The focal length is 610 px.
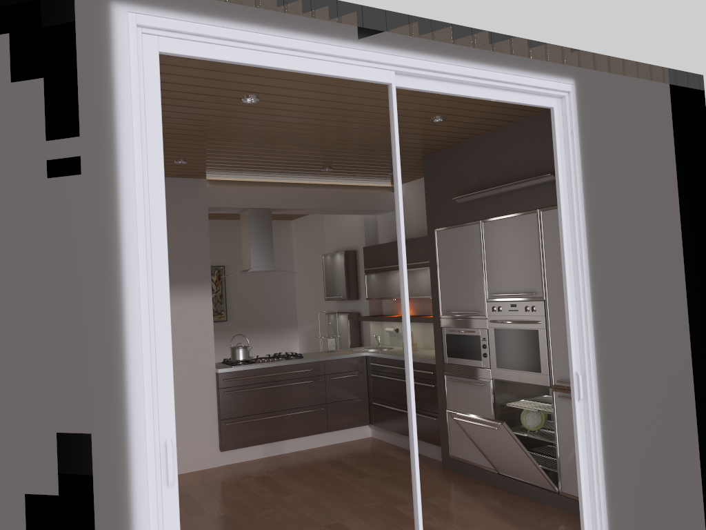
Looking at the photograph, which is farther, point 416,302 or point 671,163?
point 416,302

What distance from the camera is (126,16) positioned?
86.1 inches

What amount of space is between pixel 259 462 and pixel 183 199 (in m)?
2.56

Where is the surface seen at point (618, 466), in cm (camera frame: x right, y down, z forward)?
(142, 108, 328)

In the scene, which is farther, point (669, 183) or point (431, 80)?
point (669, 183)

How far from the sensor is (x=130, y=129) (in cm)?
217

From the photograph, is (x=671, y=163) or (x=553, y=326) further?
(x=553, y=326)

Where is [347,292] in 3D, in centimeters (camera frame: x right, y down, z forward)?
(-7, 32, 729)

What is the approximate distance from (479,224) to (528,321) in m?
0.89

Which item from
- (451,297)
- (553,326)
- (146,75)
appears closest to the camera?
(146,75)

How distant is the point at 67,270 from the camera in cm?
204

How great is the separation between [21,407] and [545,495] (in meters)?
3.51

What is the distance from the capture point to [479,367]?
484 centimetres

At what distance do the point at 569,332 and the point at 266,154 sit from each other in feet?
9.26

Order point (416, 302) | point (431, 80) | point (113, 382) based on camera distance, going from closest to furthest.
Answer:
point (113, 382) → point (431, 80) → point (416, 302)

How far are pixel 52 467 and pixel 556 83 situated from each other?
2.90m

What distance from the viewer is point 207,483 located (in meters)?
5.19

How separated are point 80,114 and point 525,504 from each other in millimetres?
3752

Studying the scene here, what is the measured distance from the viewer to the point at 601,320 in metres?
3.29

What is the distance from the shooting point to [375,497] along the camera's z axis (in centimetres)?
459

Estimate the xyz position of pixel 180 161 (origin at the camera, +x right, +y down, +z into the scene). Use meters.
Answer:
(-1.42, -0.85, 5.06)

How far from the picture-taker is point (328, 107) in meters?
3.79

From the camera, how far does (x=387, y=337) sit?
7.12m
